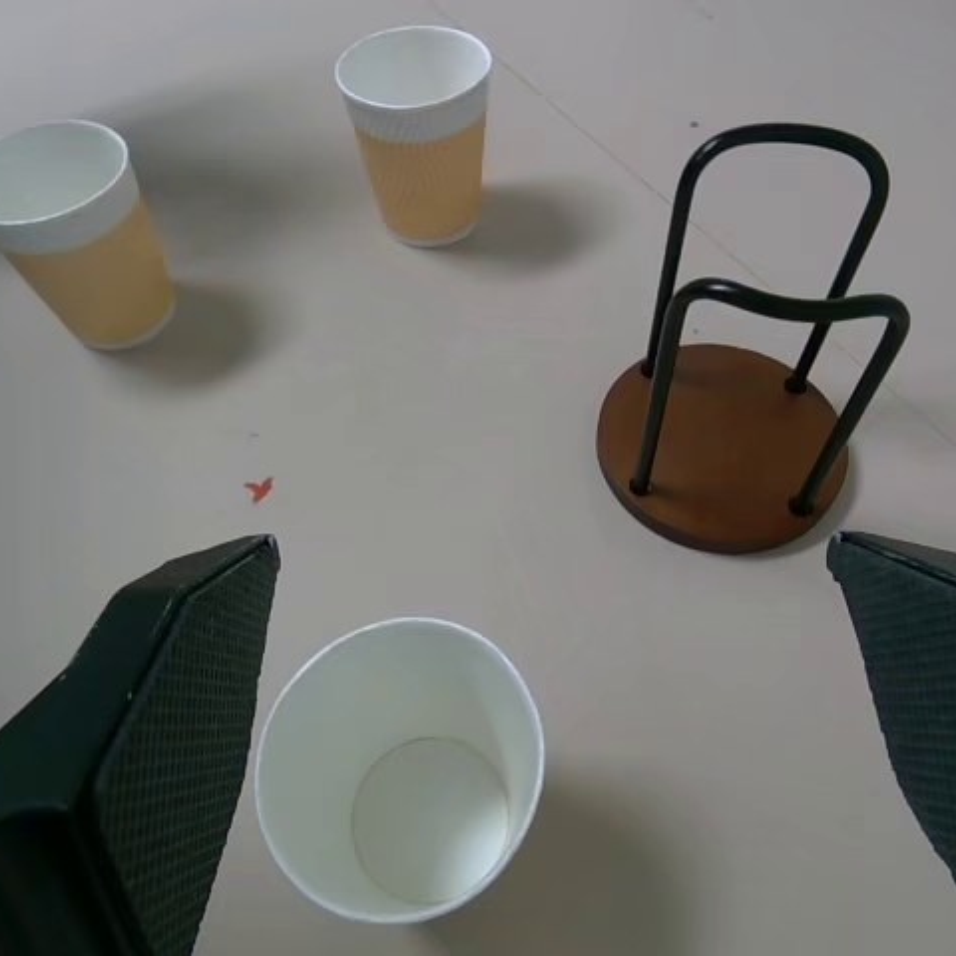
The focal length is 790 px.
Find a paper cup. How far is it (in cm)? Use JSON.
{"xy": [50, 190], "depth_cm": 35.4}
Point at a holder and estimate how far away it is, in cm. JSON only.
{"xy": [727, 486], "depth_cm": 31.6}
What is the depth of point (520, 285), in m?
0.396
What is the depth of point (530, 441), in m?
0.342
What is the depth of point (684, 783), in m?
0.262
